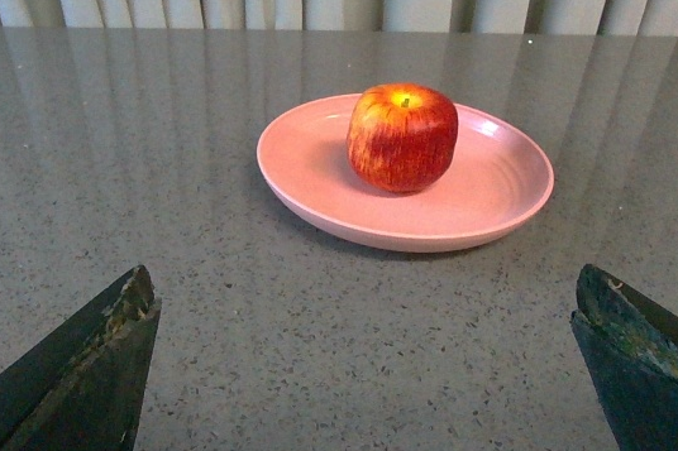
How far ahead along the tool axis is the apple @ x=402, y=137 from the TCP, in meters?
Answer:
Approx. 0.190 meters
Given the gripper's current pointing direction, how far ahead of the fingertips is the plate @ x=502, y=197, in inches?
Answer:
Approx. 7.8 inches
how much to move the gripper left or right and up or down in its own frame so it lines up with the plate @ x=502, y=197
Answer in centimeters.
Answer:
Right by 11.7 centimeters, down by 11.3 centimeters
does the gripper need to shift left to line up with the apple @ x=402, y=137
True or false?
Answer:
False
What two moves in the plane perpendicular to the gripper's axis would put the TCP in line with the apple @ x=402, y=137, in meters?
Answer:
Right by 0.046 meters, down by 0.065 meters
